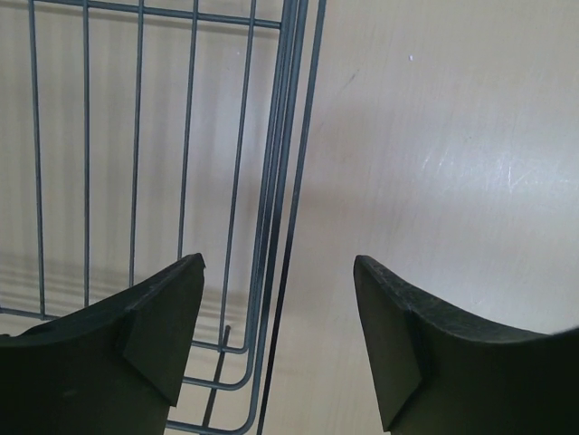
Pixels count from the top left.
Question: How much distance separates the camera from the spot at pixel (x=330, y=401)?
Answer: 24.9 cm

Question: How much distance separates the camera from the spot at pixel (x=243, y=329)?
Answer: 24.3 cm

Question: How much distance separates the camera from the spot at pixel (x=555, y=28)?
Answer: 18.8 cm

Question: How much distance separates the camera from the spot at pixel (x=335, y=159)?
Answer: 21.3 cm

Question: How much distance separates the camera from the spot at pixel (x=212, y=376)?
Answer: 25.3 cm

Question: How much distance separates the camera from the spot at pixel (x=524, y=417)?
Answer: 4.7 cm

